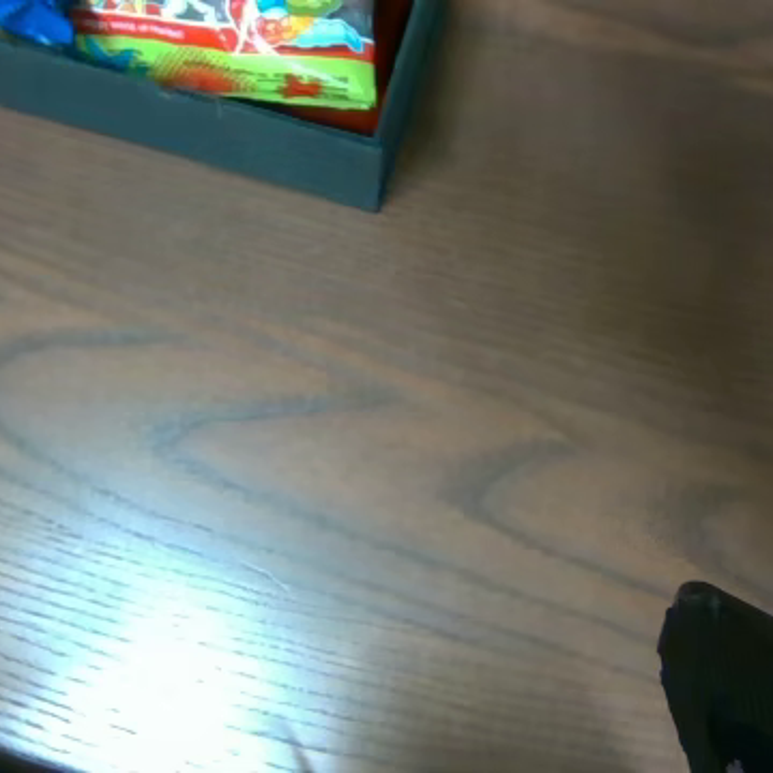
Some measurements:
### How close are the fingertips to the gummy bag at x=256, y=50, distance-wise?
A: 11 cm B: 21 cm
B

